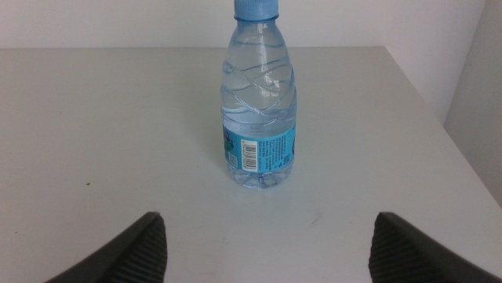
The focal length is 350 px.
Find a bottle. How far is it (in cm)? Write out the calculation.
Position in the image: (259, 90)
Edges: (221, 94), (296, 94)
Size in pixels = 296 - 221 = 75 px
Physical size ≈ 6.1 cm
Depth = focal length * physical size / size in pixels = 350 * 6.1 / 75 = 28.5 cm
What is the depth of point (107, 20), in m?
0.593
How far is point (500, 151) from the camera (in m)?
0.531
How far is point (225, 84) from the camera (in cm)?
27.6
